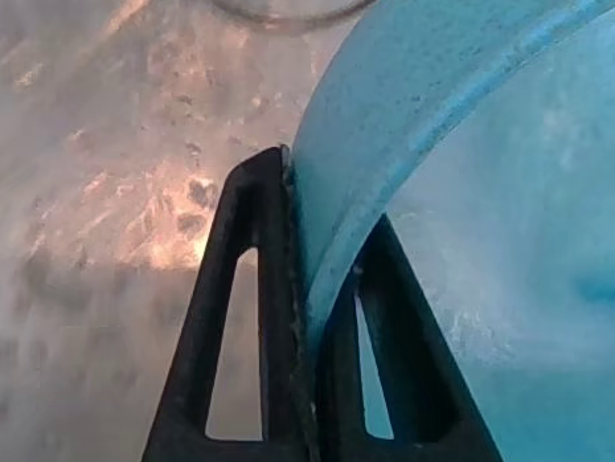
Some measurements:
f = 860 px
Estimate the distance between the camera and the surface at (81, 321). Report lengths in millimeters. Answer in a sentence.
The surface at (81, 321) appears at a camera distance of 320 mm.
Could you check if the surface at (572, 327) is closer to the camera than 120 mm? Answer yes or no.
No
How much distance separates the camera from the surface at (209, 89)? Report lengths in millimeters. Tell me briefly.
The depth of the surface at (209, 89) is 313 mm.
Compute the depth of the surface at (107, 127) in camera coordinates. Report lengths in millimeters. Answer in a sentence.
Measured from the camera, the surface at (107, 127) is 304 mm away.
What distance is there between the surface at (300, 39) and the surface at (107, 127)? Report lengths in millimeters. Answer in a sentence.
The estimated distance from the surface at (107, 127) to the surface at (300, 39) is 78 mm.
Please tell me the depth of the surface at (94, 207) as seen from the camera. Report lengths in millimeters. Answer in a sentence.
In this image, the depth of the surface at (94, 207) is roughly 310 mm.
